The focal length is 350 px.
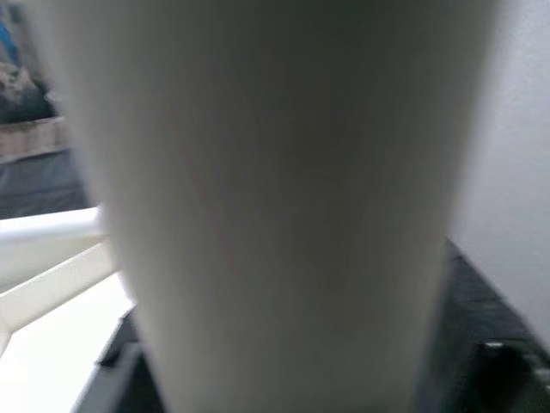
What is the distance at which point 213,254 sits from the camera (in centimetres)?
4.9

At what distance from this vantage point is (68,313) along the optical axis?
0.268m

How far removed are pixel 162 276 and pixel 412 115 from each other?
0.041m

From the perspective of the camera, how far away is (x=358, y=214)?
0.145 ft

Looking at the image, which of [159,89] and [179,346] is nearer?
[159,89]

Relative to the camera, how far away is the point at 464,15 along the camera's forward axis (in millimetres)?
36

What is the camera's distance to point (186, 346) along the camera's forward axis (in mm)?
59

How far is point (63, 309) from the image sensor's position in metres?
0.273

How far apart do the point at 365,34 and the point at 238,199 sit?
0.93 inches

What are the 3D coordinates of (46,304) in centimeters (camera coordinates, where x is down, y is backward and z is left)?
(8.0, -28.0, 18.4)

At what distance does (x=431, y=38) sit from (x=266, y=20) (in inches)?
0.68

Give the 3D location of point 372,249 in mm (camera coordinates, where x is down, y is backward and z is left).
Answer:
(6, -47, -13)

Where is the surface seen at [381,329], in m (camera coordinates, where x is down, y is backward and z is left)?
(0.020, -0.055, -0.017)

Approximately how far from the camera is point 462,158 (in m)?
0.049

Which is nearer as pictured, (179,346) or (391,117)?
(391,117)

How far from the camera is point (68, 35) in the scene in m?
0.039

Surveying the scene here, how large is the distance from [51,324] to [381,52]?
306 mm

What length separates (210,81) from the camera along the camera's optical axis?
3.9cm

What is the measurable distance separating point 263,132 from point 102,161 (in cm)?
2.3
